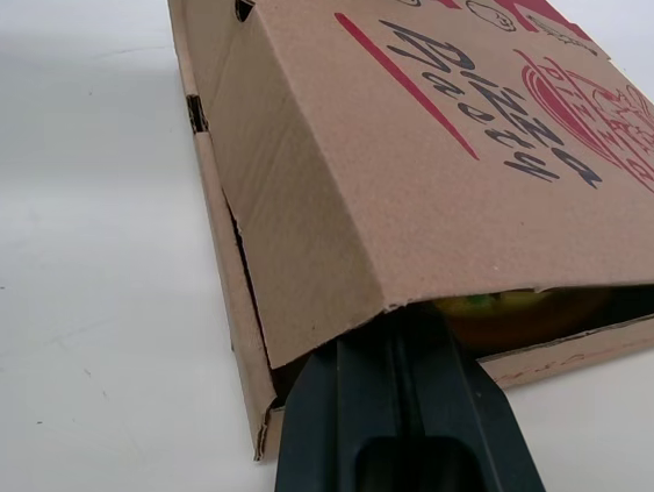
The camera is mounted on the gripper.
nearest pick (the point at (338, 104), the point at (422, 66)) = point at (338, 104)
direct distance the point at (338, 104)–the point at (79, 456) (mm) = 116
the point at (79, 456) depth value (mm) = 126
